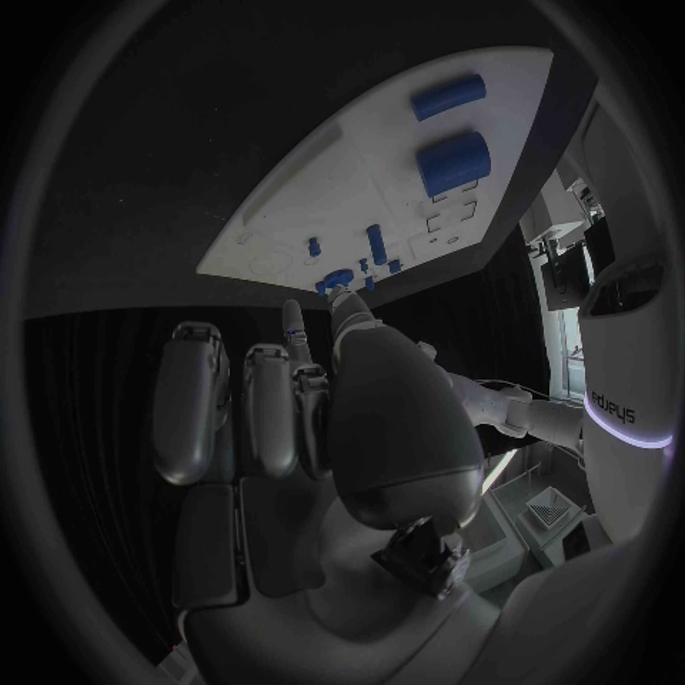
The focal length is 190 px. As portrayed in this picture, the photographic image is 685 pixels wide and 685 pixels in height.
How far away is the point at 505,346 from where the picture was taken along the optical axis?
112.8 centimetres

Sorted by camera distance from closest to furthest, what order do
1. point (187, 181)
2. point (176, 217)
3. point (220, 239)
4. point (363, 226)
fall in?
1. point (187, 181)
2. point (176, 217)
3. point (220, 239)
4. point (363, 226)

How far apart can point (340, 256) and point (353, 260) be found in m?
0.040

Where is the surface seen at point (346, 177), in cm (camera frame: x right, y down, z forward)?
(0.8, -10.8, 13.7)

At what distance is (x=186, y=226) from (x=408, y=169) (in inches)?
8.88

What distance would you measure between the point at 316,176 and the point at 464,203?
0.180 metres

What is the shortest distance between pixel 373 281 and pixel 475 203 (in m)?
0.293

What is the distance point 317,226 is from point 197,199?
0.399 feet

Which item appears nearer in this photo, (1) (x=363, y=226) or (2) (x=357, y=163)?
(2) (x=357, y=163)

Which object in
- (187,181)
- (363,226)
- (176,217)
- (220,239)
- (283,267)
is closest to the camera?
(187,181)

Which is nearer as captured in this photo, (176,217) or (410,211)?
(176,217)

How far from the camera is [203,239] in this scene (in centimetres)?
17.4

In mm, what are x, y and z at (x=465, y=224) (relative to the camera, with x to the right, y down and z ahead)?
(219, -159, 262)

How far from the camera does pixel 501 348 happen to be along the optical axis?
3.785ft

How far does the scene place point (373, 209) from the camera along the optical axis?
0.185 metres

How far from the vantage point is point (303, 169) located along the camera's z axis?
118mm

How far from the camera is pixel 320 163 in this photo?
0.384 ft

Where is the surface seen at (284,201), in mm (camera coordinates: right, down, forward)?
(-44, -95, 144)

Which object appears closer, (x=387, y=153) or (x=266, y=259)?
(x=387, y=153)

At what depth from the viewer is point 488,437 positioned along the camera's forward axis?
113.9 cm

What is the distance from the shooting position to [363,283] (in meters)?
0.470

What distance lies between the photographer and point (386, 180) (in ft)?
0.538

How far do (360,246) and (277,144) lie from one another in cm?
17.5
